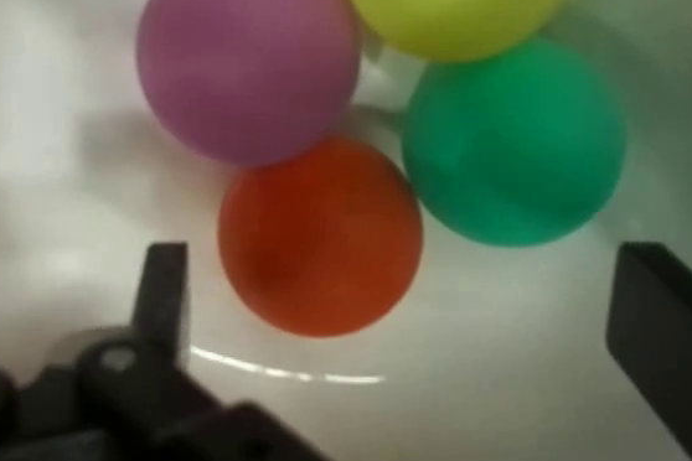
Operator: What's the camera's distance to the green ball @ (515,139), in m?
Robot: 0.164 m.
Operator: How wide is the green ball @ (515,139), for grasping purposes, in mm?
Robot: 40 mm.
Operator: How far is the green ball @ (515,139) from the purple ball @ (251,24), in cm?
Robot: 5.2 cm.
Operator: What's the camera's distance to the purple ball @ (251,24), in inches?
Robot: 6.5 in.
